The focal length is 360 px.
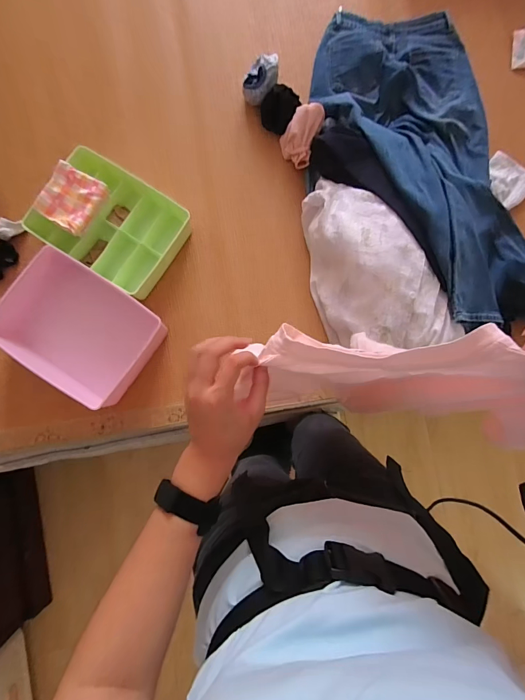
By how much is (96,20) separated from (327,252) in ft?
2.78

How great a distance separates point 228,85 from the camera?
927 millimetres

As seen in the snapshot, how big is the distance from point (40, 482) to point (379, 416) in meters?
1.28

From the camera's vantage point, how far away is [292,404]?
0.85 metres

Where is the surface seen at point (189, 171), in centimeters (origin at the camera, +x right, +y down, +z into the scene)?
(-18.4, -45.2, 90.5)

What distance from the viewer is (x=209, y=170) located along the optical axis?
903 millimetres

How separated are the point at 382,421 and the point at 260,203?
0.96m

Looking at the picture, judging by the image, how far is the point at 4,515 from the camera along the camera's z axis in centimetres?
105.2

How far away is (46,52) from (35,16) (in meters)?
0.10

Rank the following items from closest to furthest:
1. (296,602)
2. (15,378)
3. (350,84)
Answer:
(296,602) < (15,378) < (350,84)

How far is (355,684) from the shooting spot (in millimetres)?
190

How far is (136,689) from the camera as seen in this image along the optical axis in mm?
288

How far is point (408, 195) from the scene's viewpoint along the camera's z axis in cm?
76.1

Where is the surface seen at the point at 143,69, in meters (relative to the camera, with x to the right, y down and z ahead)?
(-0.307, -0.725, 0.921)

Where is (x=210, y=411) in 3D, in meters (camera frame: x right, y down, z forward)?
(-0.047, 0.056, 0.325)

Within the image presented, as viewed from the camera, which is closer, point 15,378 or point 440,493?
point 15,378

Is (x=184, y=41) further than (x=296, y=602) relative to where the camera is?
Yes

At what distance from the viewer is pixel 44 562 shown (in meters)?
1.25

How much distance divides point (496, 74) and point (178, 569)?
1.31m

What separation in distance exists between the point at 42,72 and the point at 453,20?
1.05 meters

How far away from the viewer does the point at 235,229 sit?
895mm

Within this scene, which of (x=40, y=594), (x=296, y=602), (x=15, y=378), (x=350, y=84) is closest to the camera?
(x=296, y=602)
